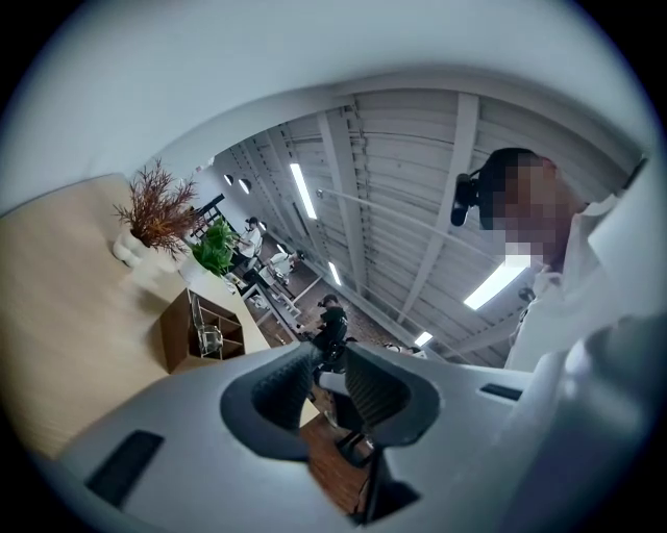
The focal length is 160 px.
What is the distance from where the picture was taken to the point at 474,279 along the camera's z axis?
6.523 ft

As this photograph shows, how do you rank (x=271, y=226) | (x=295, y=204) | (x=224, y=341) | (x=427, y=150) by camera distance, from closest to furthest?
(x=224, y=341), (x=427, y=150), (x=295, y=204), (x=271, y=226)

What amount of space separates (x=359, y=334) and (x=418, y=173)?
429.8 cm

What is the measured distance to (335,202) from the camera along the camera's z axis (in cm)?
329.7

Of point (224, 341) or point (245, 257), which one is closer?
point (224, 341)

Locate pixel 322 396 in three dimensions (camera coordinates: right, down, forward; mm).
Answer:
(-200, 2465, 2488)

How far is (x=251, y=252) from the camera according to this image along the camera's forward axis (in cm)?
311.7

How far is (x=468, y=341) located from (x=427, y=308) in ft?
4.189

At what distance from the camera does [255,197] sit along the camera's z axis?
188.28 inches

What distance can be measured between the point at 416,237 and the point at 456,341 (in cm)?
325.9

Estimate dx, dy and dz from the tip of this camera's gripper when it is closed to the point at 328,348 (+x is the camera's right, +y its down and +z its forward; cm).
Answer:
(-5.9, 92.6, 164.3)

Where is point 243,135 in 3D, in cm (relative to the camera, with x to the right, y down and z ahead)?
(-73.0, -106.6, 96.3)

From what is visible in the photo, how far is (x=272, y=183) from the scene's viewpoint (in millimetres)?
4581

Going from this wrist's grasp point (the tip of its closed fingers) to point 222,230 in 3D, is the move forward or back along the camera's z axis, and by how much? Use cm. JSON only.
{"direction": "forward", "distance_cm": 42.1}

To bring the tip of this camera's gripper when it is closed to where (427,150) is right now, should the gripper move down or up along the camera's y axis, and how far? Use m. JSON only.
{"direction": "up", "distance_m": 1.346}

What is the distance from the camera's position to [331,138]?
176.6 centimetres

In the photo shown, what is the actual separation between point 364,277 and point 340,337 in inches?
120.03

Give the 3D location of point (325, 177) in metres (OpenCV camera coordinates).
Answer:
(-0.152, -1.820, 2.971)

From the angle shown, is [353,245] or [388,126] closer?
[388,126]

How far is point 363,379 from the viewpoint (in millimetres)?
86

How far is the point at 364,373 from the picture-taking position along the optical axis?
0.277 ft

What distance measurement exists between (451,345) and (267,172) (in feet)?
24.638

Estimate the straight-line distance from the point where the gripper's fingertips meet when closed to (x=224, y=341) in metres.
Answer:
0.394

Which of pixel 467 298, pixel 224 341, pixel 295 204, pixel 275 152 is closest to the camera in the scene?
pixel 224 341

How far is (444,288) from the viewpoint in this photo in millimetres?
2642

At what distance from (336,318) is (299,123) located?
3353 mm

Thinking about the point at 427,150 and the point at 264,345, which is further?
the point at 427,150
